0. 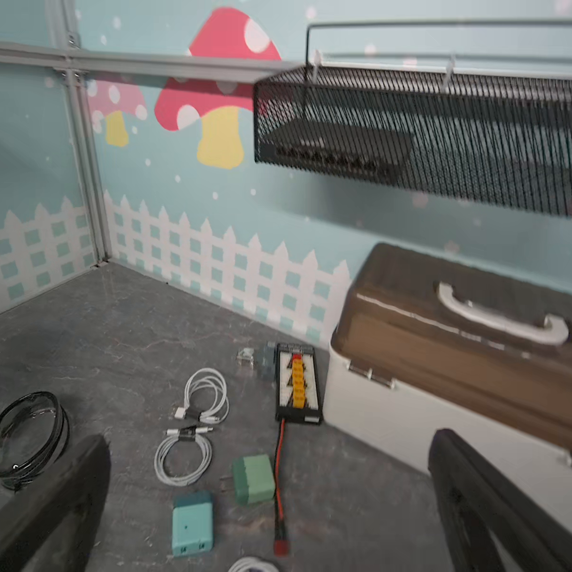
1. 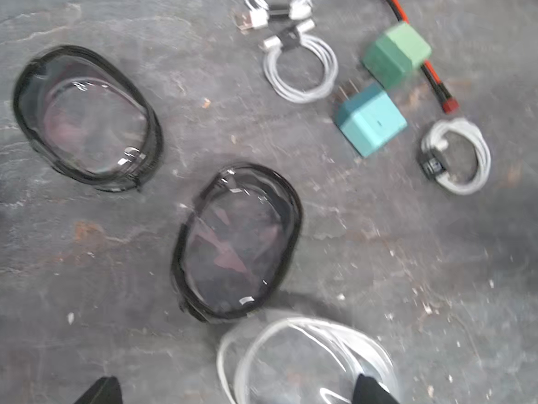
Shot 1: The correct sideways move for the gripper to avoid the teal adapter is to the left.
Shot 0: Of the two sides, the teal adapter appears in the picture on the left.
